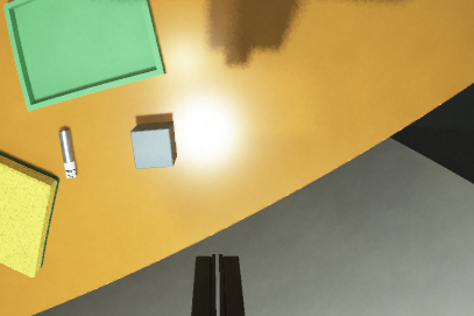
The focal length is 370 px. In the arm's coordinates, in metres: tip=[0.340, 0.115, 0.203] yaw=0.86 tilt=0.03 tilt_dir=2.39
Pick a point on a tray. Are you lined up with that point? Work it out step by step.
Tray: at (84, 35)
Where the gripper would land: (215, 131)
Offset right in the picture: about -0.113 m
Offset up in the picture: about 0.086 m
Picture right, in the arm's axes = (cos(yaw), sin(yaw)) = (cos(0.86), sin(0.86)) = (0.652, 0.758)
Picture up, in the arm's axes = (-sin(yaw), cos(yaw)) = (-0.758, 0.652)
Move = offset right * picture right + offset up * picture up = -0.113 * (0.652, 0.758) + 0.086 * (-0.758, 0.652) = (-0.139, -0.030) m
Target = tip + move = (0.340, 0.115) + (-0.139, -0.030) = (0.201, 0.085) m
Distance to move = sqrt((-0.139)^2 + (-0.030)^2) = 0.142 m
Lined up (within 0.02 m)? 0.142 >= 0.02, so no
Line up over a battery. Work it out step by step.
Battery: at (68, 153)
Where the gripper would land: (215, 131)
Offset right in the picture: about -0.133 m
Offset up in the picture: about -0.016 m
Picture right, in the arm's axes = (cos(yaw), sin(yaw)) = (cos(0.86), sin(0.86)) = (0.652, 0.758)
Picture up, in the arm's axes = (-sin(yaw), cos(yaw)) = (-0.758, 0.652)
Move = offset right * picture right + offset up * picture up = -0.133 * (0.652, 0.758) + (-0.016) * (-0.758, 0.652) = (-0.075, -0.111) m
Target = tip + move = (0.340, 0.115) + (-0.075, -0.111) = (0.265, 0.004) m
Distance to move = sqrt((-0.075)^2 + (-0.111)^2) = 0.134 m
Already lined up (within 0.02 m)? 0.134 >= 0.02, so no
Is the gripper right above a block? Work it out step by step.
Block: at (154, 145)
Where the gripper would land: (215, 131)
Offset right in the picture: about -0.048 m
Offset up in the picture: about -0.003 m
Picture right, in the arm's axes = (cos(yaw), sin(yaw)) = (cos(0.86), sin(0.86)) = (0.652, 0.758)
Picture up, in the arm's axes = (-sin(yaw), cos(yaw)) = (-0.758, 0.652)
Move = offset right * picture right + offset up * picture up = -0.048 * (0.652, 0.758) + (-0.003) * (-0.758, 0.652) = (-0.029, -0.038) m
Target = tip + move = (0.340, 0.115) + (-0.029, -0.038) = (0.311, 0.077) m
Distance to move = sqrt((-0.029)^2 + (-0.038)^2) = 0.048 m
Lined up (within 0.02 m)? 0.048 >= 0.02, so no
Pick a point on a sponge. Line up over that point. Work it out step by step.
Sponge: at (15, 212)
Where the gripper would land: (215, 131)
Offset right in the picture: about -0.190 m
Offset up in the picture: about -0.070 m
Picture right, in the arm's axes = (cos(yaw), sin(yaw)) = (cos(0.86), sin(0.86)) = (0.652, 0.758)
Picture up, in the arm's axes = (-sin(yaw), cos(yaw)) = (-0.758, 0.652)
Move = offset right * picture right + offset up * picture up = -0.190 * (0.652, 0.758) + (-0.070) * (-0.758, 0.652) = (-0.071, -0.190) m
Target = tip + move = (0.340, 0.115) + (-0.071, -0.190) = (0.269, -0.075) m
Distance to move = sqrt((-0.071)^2 + (-0.190)^2) = 0.203 m
Already lined up (within 0.02 m)? 0.203 >= 0.02, so no
